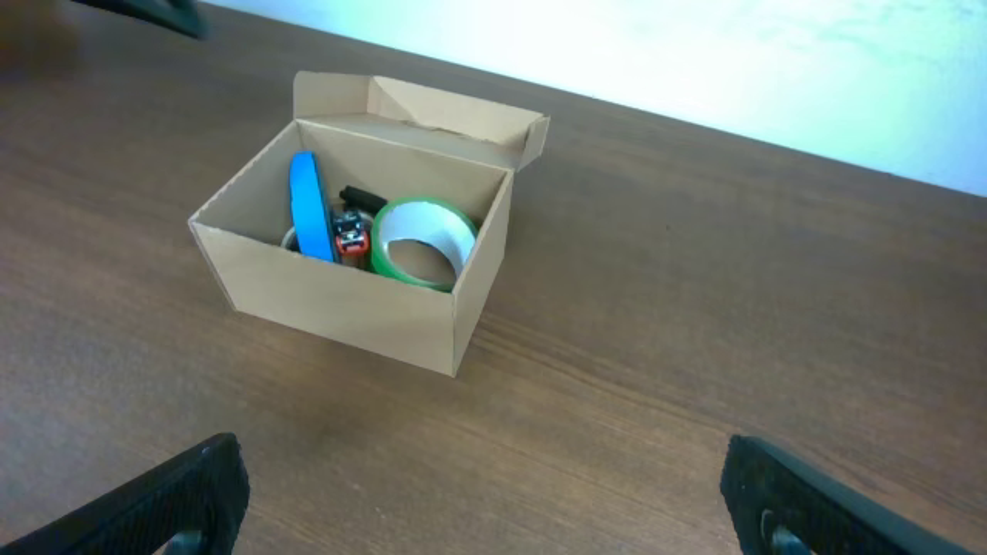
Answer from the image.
Q1. Is the tape roll seen at (420,218) sitting left or right of the fingertips?
A1. left

Q2. What lateral correction lines the TCP up with the box seen at (406,139)?
A2. left: 7.4 centimetres

Q3. What is the forward (approach-axis) distance from the jaw tips to the box seen at (406,139)?
A3. around 37.1 centimetres

